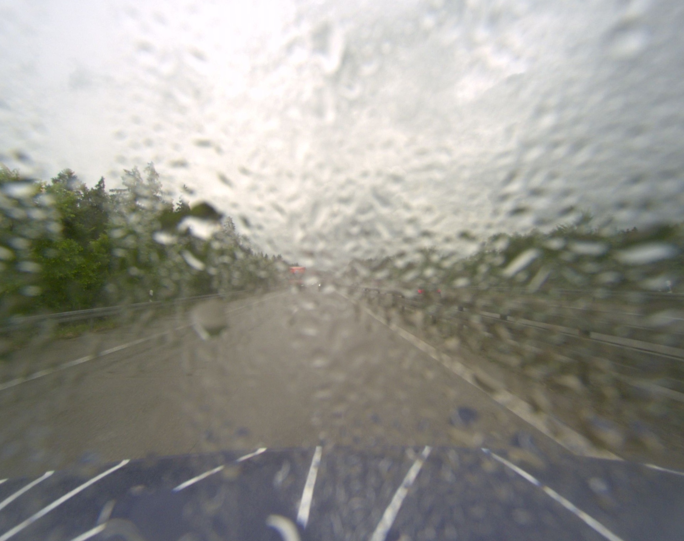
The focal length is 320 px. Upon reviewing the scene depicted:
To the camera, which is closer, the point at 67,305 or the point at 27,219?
the point at 27,219

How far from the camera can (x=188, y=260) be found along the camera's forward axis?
25.8 m

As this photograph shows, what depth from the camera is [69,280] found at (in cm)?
1264

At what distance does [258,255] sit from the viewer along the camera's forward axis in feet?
193

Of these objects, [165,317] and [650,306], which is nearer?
[165,317]

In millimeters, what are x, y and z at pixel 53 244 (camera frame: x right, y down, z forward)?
(-11114, -992, 11662)

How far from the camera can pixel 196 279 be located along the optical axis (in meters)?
25.9

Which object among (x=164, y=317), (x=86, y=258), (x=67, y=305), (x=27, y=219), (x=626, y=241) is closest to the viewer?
(x=27, y=219)

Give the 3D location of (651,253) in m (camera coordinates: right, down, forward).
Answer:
(18.00, -0.93, 20.43)

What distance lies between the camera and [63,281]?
13026 millimetres

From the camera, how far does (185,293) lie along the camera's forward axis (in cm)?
2620

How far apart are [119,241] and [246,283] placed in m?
28.1

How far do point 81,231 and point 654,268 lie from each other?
30.9 meters

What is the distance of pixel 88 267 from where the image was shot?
44.7 feet

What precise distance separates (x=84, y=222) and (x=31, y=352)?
9.02 metres

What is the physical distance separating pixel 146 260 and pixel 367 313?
13.9m

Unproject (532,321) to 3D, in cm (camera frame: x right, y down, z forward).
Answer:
(314, 86, 560)

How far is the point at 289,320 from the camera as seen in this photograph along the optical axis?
13406 millimetres

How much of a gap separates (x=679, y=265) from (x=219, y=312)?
1020 inches

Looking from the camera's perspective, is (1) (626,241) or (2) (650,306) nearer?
(2) (650,306)

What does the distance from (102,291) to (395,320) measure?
14.4 meters

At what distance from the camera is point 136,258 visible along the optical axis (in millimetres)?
18238

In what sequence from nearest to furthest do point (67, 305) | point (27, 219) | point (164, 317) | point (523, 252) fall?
point (27, 219), point (67, 305), point (164, 317), point (523, 252)
